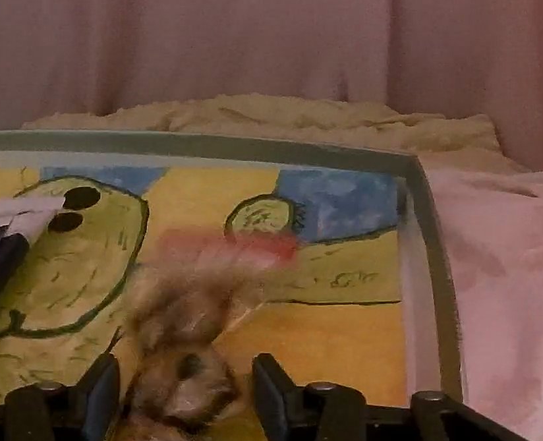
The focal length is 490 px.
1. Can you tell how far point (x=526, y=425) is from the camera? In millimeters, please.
145 millimeters.
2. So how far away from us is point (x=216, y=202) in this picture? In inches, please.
10.3 inches.
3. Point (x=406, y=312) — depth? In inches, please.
7.8 inches.
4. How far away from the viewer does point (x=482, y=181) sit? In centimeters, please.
27.8 centimeters.
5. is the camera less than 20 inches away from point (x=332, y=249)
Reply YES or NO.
YES.
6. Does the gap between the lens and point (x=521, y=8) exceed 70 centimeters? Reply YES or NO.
NO.
